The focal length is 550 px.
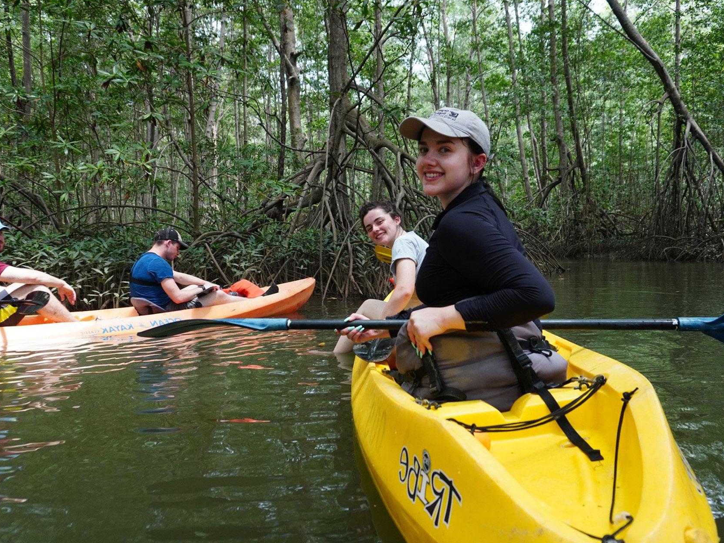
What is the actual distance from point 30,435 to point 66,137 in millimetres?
6806

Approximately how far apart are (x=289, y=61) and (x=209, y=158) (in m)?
2.23

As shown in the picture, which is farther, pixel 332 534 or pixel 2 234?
pixel 2 234

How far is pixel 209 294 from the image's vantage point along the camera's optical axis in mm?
6182

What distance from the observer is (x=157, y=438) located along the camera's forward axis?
8.75 feet

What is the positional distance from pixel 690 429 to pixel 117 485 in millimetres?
2508

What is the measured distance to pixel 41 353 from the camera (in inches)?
185

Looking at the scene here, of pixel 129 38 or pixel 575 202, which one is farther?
pixel 575 202

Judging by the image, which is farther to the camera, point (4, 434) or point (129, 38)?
point (129, 38)

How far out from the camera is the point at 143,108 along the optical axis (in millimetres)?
12656

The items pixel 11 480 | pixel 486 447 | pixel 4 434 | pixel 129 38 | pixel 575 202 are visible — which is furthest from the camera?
pixel 575 202

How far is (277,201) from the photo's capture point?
30.1ft

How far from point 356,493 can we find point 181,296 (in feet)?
13.5

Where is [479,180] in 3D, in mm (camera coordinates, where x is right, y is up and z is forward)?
(394, 303, 1809)

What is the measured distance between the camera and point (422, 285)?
1791mm

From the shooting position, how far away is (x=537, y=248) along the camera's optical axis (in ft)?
33.0

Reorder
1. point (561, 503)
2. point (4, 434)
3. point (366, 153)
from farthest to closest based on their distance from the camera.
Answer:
point (366, 153)
point (4, 434)
point (561, 503)

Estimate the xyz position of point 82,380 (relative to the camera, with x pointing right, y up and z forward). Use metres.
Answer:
(-1.91, -0.74, 3.79)

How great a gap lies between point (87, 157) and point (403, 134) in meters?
15.1

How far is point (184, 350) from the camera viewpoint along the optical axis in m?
4.78

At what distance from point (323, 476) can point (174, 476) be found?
1.97ft

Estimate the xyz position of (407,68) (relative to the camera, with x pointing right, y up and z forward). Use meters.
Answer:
(1.73, 7.66, 20.45)

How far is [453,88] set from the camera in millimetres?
31448
